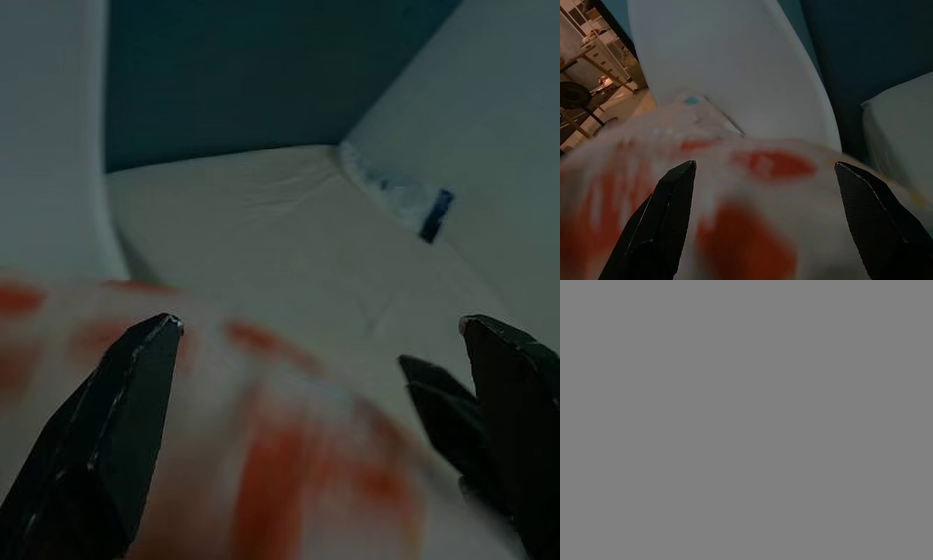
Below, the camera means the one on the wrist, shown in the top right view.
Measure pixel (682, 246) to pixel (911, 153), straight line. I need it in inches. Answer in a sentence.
The distance separating pixel (682, 246) and pixel (911, 153) is roughly 17.2 inches.
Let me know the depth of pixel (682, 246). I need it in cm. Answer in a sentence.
The estimated depth of pixel (682, 246) from the camera is 8.9 centimeters.
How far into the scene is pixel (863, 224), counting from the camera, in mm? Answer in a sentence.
Pixel (863, 224) has a depth from the camera of 88 millimeters.
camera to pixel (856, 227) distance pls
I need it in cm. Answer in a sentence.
Relative to the camera, pixel (856, 227) sits at a depth of 9.3 centimeters.
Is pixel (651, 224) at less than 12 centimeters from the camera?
Yes
